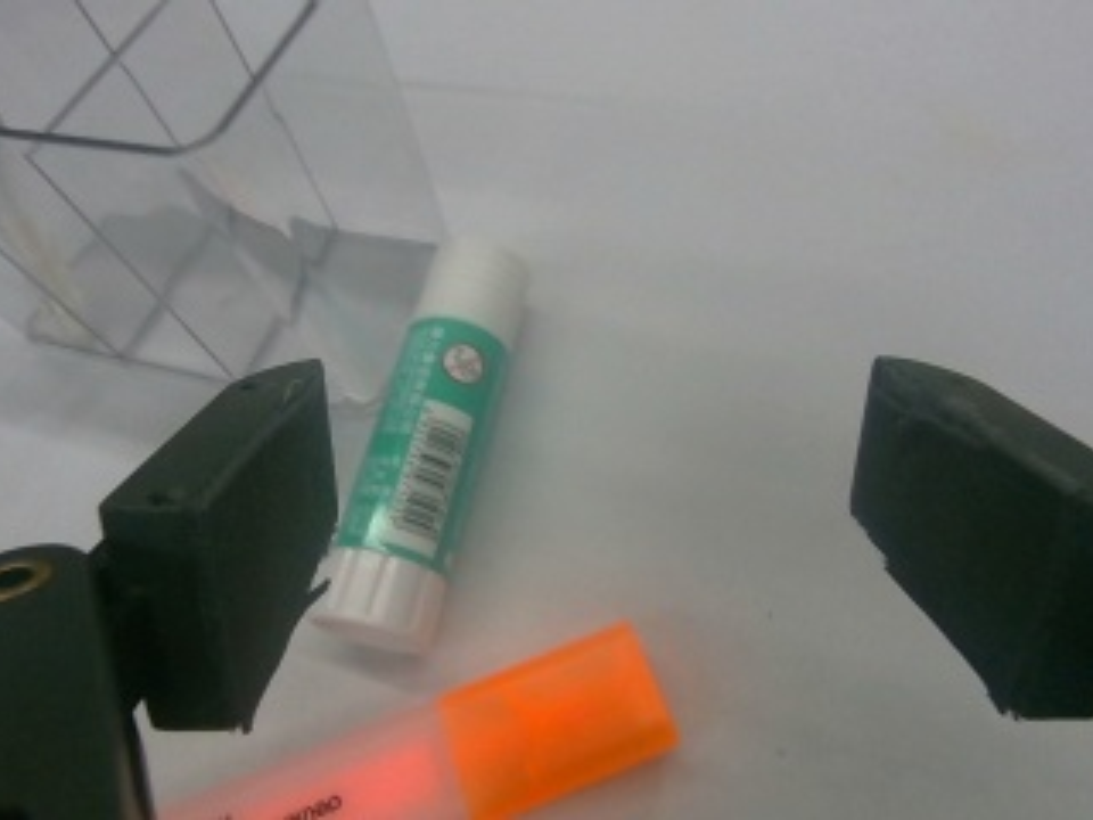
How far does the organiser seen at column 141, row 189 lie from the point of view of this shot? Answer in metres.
0.128 m
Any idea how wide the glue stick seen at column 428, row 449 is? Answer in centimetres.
2.4 cm
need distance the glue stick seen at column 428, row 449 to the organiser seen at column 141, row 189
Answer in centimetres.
7.1 cm
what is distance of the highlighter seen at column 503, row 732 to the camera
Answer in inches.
5.2 in
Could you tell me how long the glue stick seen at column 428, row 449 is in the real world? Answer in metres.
0.096 m
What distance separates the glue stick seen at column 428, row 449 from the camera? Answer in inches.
6.1 in
